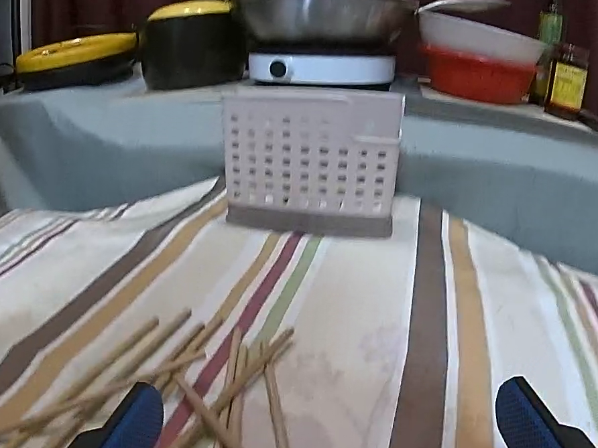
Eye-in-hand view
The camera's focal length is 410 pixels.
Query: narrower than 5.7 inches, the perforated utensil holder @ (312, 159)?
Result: no
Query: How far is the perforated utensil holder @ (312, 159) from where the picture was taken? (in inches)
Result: 15.8 inches
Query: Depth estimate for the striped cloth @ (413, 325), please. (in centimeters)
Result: 31.9 centimeters
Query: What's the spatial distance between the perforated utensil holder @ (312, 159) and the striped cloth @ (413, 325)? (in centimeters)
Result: 19.5 centimeters
